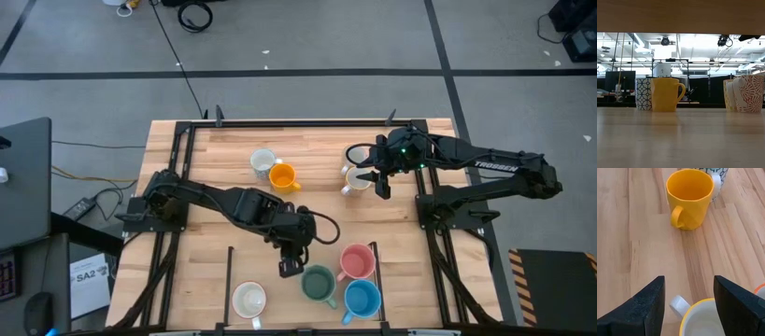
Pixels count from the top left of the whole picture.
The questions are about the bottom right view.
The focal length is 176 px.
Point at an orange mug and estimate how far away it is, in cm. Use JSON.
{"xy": [689, 193], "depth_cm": 37.8}
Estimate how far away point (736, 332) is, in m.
0.08
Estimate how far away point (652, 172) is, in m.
0.50
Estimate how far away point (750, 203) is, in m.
0.43
